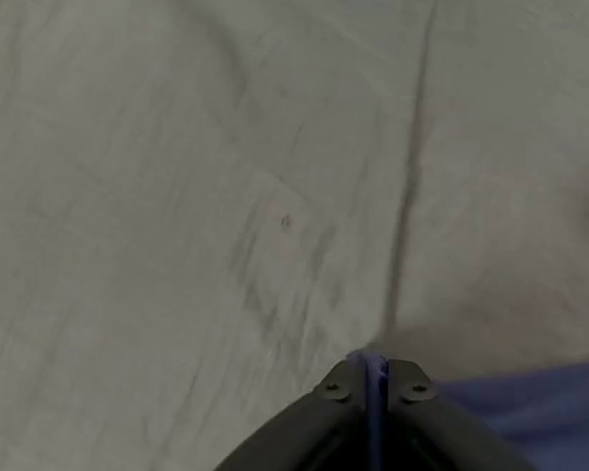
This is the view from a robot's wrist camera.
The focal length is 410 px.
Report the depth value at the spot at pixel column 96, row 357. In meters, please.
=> 0.132
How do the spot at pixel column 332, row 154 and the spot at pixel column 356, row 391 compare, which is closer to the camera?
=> spot at pixel column 356, row 391
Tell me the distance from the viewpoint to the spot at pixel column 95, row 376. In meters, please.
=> 0.130
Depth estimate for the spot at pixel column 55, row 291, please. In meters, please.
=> 0.144
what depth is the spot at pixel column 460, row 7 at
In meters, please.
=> 0.158
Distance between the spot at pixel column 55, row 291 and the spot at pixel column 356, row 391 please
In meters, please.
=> 0.120
